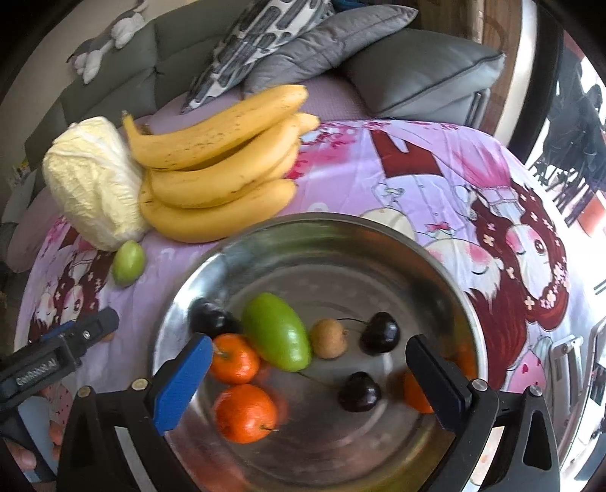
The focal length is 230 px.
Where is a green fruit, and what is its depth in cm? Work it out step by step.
Pixel: (274, 330)
Edge pixels: (251, 299), (303, 368)
Size in pixels = sqrt((303 - 251)**2 + (368 - 299)**2) = 86 px
Actual size ~ 5.6 cm
Depth = focal length * actual size / size in pixels = 230 * 5.6 / 86 = 15.0 cm
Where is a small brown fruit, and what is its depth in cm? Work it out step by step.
Pixel: (327, 337)
Edge pixels: (310, 340), (346, 336)
Size in pixels = sqrt((346 - 310)**2 + (340 - 336)**2) = 36 px
Actual size ~ 2.3 cm
Depth = focal length * actual size / size in pixels = 230 * 2.3 / 36 = 14.7 cm
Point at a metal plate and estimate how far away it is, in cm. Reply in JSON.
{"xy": [331, 265], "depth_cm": 18.7}
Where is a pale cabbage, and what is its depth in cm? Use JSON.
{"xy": [112, 219], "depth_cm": 14.8}
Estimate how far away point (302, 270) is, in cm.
18.9
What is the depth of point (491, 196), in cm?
20.7
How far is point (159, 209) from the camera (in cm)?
19.7
